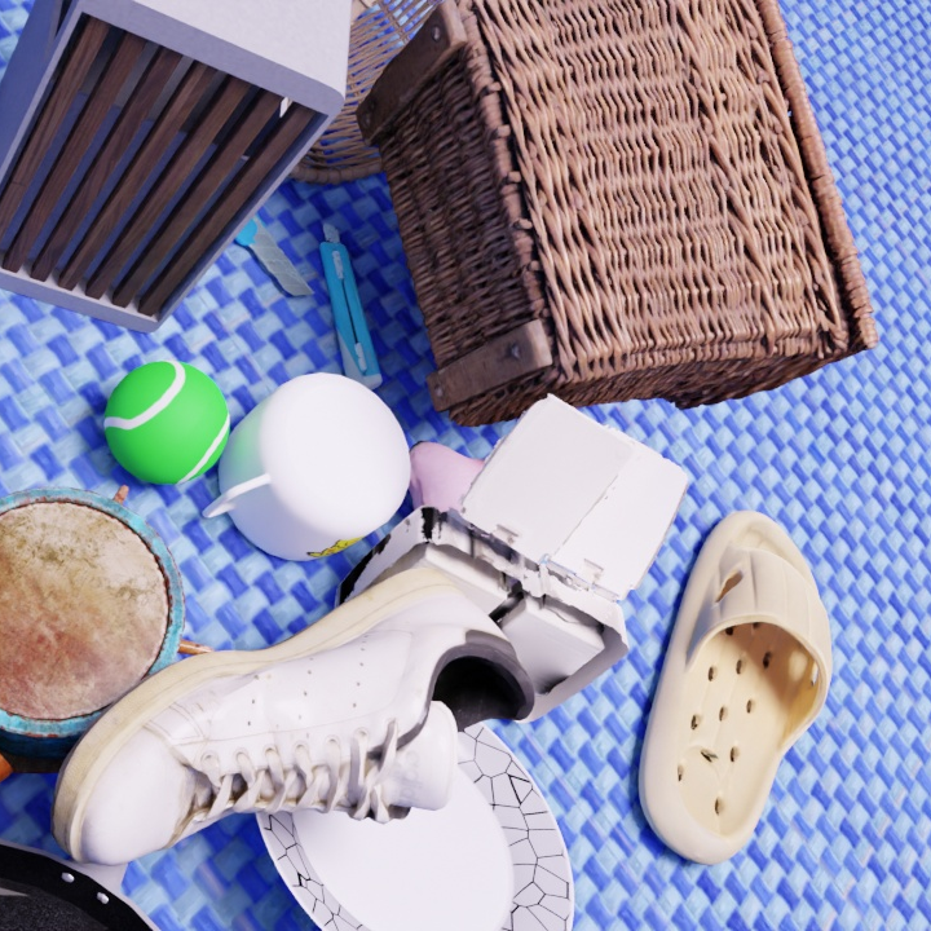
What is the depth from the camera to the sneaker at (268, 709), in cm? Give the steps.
Opposite edges: (54, 837), (515, 651)
Physical span across the line of sight ~ 22.1 cm
Span in the image = sqrt((515 - 54)**2 + (837 - 651)**2) = 497 px
Focal length ~ 1190 px
Depth = focal length * physical span / span in the image = 1190 * 22.1 / 497 = 52.9 cm
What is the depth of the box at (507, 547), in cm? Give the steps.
Opposite edges: (683, 472), (524, 719)
Physical span across the line of sight ~ 15.9 cm
Span in the image = sqrt((683 - 524)**2 + (719 - 472)**2) = 294 px
Depth = focal length * physical span / span in the image = 1190 * 15.9 / 294 = 64.4 cm
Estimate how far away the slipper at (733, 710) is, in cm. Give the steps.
Opposite edges: (780, 524), (686, 860)
Physical span across the line of sight ~ 22.3 cm
Span in the image = sqrt((780 - 686)**2 + (860 - 524)**2) = 349 px
Depth = focal length * physical span / span in the image = 1190 * 22.3 / 349 = 76.0 cm
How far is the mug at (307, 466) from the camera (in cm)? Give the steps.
Opposite edges: (365, 385), (266, 552)
Physical span across the line of sight ~ 10.6 cm
Span in the image = sqrt((365 - 266)**2 + (552 - 385)**2) = 194 px
Depth = focal length * physical span / span in the image = 1190 * 10.6 / 194 = 65.0 cm
